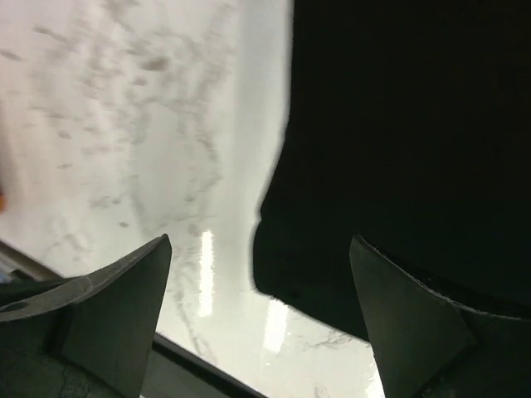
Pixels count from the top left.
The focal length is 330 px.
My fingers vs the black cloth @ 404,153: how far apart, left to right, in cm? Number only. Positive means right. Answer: 7.8
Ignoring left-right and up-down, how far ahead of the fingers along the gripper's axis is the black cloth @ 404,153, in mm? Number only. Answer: 51
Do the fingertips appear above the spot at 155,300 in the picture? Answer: yes
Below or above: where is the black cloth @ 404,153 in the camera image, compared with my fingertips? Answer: above
